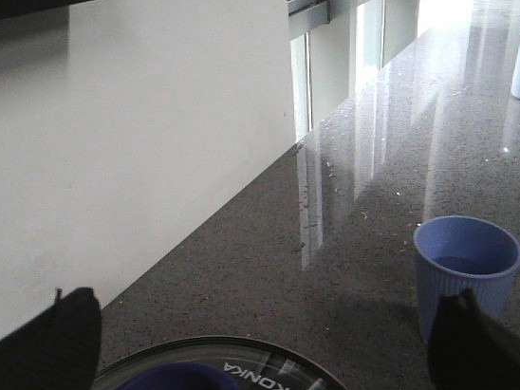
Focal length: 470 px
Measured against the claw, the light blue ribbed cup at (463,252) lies right.
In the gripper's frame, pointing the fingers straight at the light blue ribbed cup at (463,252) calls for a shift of 18 cm to the right and 13 cm down.
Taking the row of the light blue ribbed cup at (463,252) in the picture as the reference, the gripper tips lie below it.
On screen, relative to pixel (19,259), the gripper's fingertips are lower.
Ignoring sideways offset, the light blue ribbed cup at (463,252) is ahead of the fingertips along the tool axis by 28 cm.
